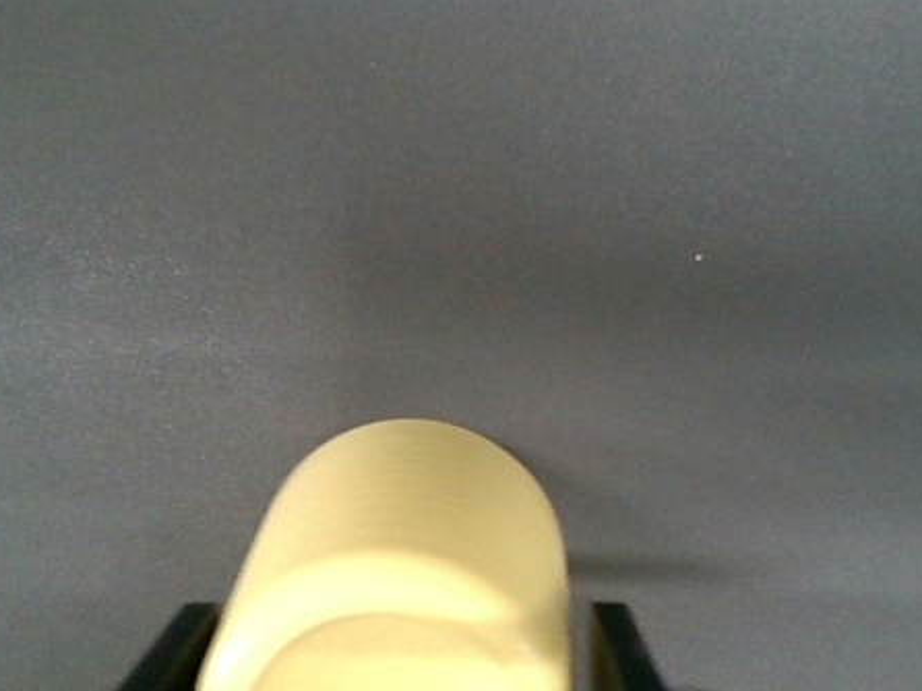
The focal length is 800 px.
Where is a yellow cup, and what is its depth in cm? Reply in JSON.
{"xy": [383, 685], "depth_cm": 11.6}
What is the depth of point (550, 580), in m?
0.146
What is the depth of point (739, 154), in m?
0.195
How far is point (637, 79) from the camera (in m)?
0.194
